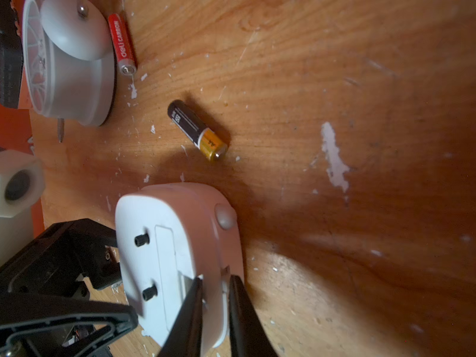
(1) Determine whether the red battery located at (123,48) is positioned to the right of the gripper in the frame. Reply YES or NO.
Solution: NO
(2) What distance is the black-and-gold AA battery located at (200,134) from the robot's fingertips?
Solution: about 77 millimeters
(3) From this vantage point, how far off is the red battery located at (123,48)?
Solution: about 170 millimeters
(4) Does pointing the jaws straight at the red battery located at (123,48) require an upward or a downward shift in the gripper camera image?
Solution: up
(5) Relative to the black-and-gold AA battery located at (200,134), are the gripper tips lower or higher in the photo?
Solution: lower
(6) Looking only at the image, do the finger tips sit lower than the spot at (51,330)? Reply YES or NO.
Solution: NO
